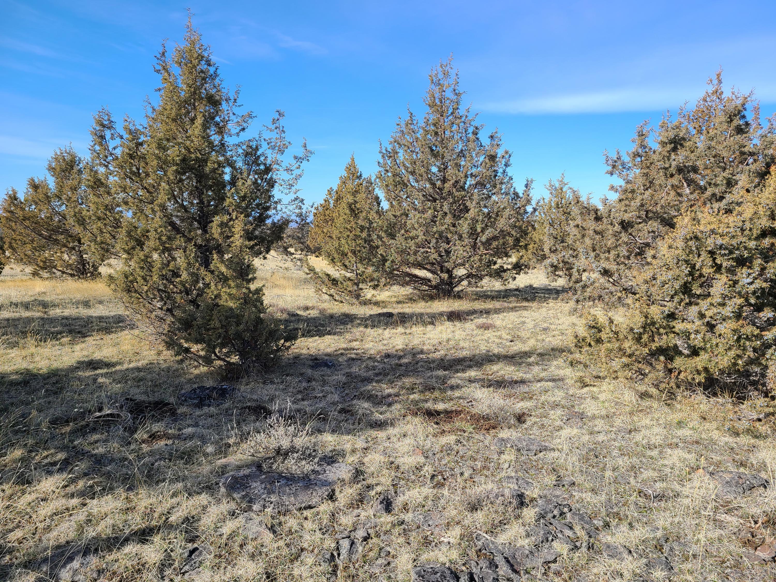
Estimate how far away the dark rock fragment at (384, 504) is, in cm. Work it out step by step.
Opposite edges: (383, 493), (383, 513)
Actual size ~ 11.6 cm
Size in the image = 513 - 493 = 20 px
Focal length ~ 580 px
Depth = focal length * actual size / size in the image = 580 * 11.6 / 20 = 336.4 cm
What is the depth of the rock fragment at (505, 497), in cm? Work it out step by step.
Opposite edges: (486, 493), (525, 500)
Actual size ~ 23.0 cm
Size in the image = sqrt((525 - 486)**2 + (500 - 493)**2) = 40 px
Depth = focal length * actual size / size in the image = 580 * 23.0 / 40 = 333.5 cm
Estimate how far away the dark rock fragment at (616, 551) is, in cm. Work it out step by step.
Opposite edges: (601, 549), (631, 553)
Actual size ~ 14.6 cm
Size in the image = sqrt((631 - 601)**2 + (553 - 549)**2) = 30 px
Depth = focal length * actual size / size in the image = 580 * 14.6 / 30 = 282.3 cm
